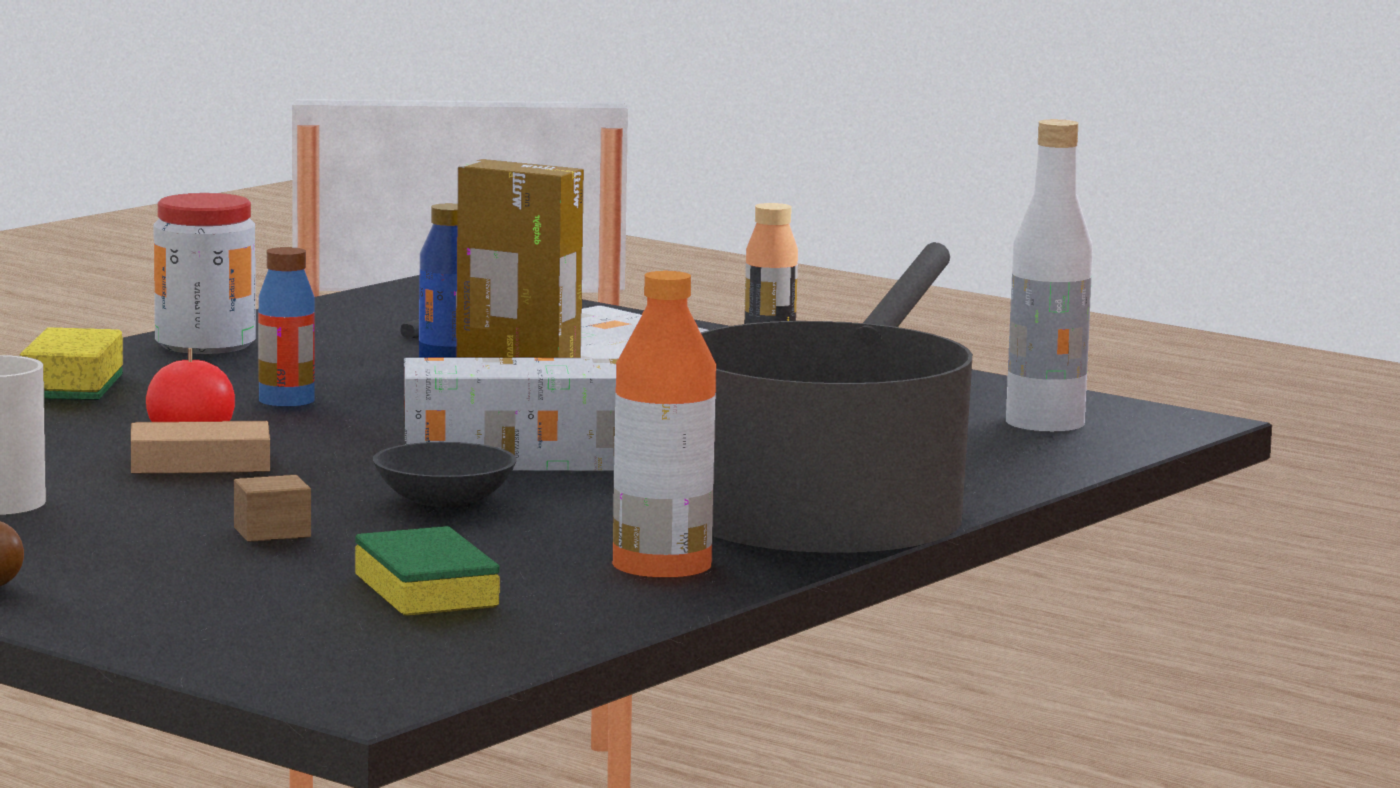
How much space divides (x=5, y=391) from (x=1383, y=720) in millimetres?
2931

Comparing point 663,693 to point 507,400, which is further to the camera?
point 663,693

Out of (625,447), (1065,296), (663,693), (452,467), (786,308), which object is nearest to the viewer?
(625,447)

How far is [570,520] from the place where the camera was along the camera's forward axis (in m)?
2.496

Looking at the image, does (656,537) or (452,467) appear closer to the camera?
(656,537)

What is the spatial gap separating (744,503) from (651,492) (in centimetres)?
10.7

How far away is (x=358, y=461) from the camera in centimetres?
264.2

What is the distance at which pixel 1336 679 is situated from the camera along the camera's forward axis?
5.179m

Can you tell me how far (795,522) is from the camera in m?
2.428

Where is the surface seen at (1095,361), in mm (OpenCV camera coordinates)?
(771, -63, 7174)

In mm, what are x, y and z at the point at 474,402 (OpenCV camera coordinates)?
(-160, 6, 2610)

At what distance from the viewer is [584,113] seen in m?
4.620

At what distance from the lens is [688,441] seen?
2.348 m

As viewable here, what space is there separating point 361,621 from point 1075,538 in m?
3.722

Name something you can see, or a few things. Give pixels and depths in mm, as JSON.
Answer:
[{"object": "block", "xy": [272, 508], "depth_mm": 2425}]

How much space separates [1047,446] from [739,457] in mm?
377

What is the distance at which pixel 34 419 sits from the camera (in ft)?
8.143

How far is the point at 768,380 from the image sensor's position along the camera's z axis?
94.91 inches
